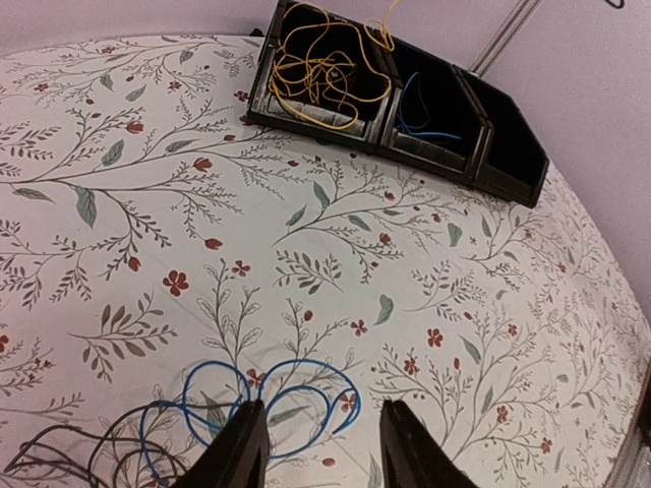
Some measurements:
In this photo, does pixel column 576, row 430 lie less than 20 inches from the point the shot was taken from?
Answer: yes
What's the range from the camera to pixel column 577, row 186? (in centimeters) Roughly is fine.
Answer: 61 centimeters
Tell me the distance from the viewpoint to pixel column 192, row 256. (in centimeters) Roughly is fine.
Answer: 22 centimeters
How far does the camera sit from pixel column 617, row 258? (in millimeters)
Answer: 542 millimeters
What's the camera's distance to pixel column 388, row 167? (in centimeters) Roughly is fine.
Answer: 35 centimeters
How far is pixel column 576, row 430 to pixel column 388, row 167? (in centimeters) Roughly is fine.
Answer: 36 centimeters
